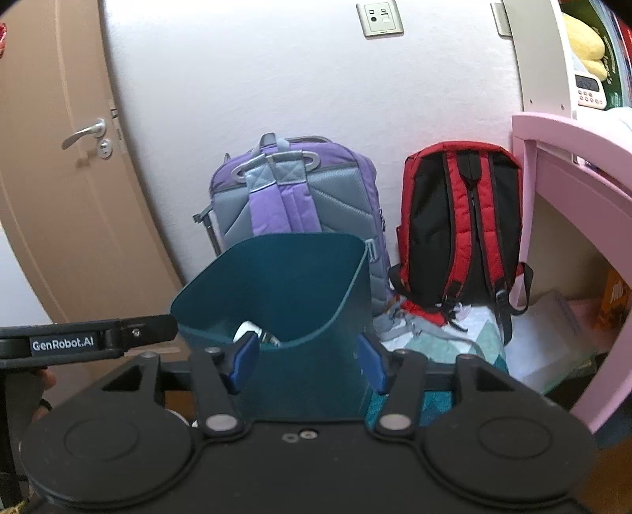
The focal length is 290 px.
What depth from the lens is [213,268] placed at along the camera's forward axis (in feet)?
1.367

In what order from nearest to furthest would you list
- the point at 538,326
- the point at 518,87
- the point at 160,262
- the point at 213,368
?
the point at 213,368 → the point at 518,87 → the point at 538,326 → the point at 160,262

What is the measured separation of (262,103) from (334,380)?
58.5 centimetres

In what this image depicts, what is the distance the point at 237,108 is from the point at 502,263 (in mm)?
678

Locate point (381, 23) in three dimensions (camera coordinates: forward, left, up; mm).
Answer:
(427, -139, 495)

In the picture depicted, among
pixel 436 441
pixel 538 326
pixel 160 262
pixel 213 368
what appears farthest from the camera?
pixel 160 262

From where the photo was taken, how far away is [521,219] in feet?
1.598

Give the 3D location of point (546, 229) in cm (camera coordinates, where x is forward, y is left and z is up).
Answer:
(56.2, -58.9, 9.6)

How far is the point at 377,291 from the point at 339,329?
1.073 feet

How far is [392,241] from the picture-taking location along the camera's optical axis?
651 millimetres

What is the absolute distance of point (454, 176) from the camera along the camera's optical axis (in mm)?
507

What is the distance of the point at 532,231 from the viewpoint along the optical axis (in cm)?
57.5

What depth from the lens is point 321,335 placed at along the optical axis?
9.90 inches

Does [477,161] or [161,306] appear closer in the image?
[477,161]

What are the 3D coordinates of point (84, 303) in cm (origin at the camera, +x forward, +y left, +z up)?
(85.2, 86.1, -13.3)

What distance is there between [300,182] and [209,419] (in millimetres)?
429

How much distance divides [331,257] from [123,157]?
625 millimetres

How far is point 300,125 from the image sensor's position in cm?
59.7

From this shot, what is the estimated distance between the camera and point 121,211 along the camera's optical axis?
69.0 cm

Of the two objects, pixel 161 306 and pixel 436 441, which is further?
pixel 161 306

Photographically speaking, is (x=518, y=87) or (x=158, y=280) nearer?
(x=518, y=87)

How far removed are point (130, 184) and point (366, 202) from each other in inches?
24.32

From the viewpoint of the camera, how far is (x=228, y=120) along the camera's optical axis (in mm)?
621
